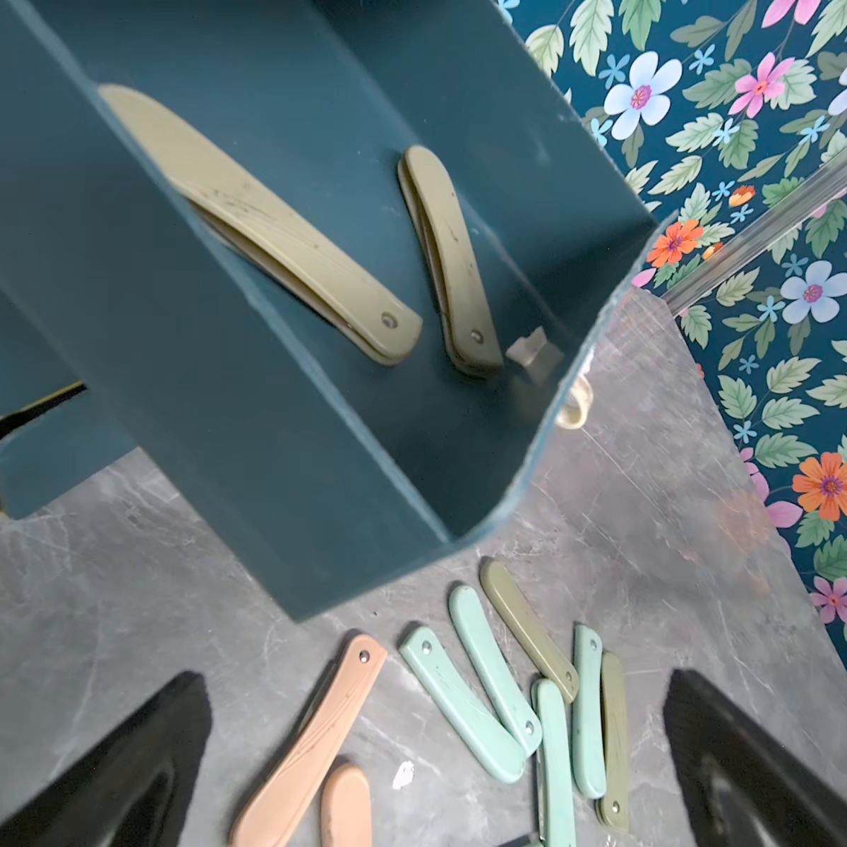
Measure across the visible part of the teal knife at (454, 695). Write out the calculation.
Real size ≈ 10.0 cm
Edges: (408, 635), (519, 778)
Size in pixels = sqrt((519 - 408)^2 + (778 - 635)^2) = 181 px
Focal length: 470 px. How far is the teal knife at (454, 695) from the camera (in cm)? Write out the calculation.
Distance from the camera = focal length * real size / size in pixels = 470 * 10.0 / 181 = 26.0 cm
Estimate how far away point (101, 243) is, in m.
0.069
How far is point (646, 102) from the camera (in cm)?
56.1
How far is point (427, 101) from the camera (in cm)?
21.0
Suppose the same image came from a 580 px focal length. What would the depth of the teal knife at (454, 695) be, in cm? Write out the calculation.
Distance from the camera = focal length * real size / size in pixels = 580 * 10.0 / 181 = 32.0 cm
